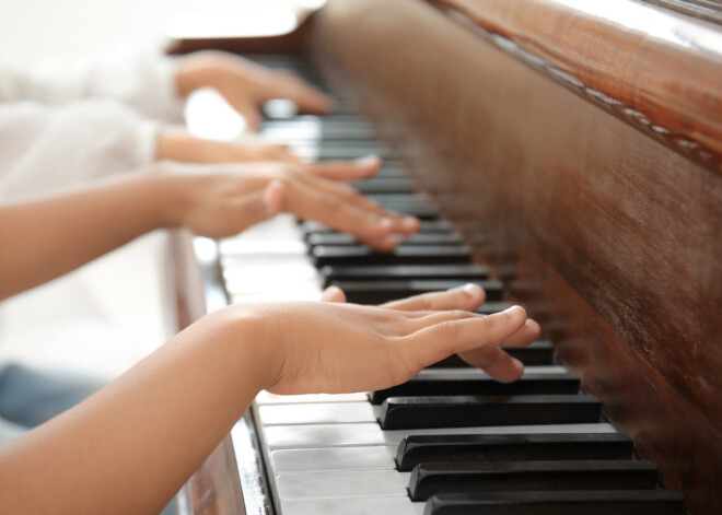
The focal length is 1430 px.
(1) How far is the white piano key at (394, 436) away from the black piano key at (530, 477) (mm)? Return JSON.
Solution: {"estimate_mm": 65}
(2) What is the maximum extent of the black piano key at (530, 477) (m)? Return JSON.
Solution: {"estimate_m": 0.09}
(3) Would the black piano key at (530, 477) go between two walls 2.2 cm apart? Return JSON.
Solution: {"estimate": true}
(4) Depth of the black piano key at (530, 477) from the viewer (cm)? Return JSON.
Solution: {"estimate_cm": 53}
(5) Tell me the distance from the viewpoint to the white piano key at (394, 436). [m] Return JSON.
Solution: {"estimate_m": 0.57}
